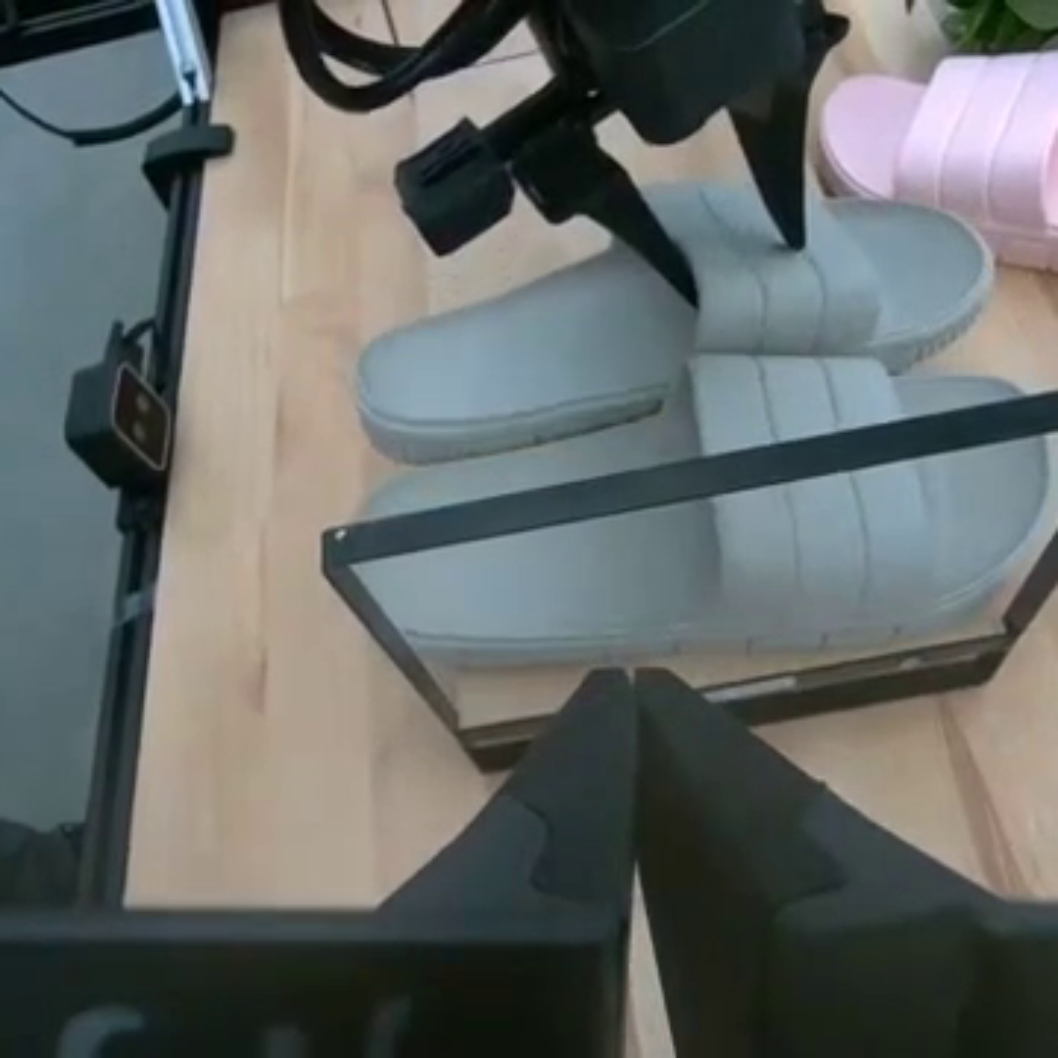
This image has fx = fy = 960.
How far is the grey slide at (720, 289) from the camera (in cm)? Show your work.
Physical size ≈ 26.7 cm
Edges: (359, 364), (978, 237)
Size in the image = √((978 - 359)² + (364 - 237)²) = 632 px
Depth = focal length · physical size / size in the image = 960 · 26.7 / 632 = 40.6 cm
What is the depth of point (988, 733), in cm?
36.4
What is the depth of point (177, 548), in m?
0.474
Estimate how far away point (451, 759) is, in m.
0.393
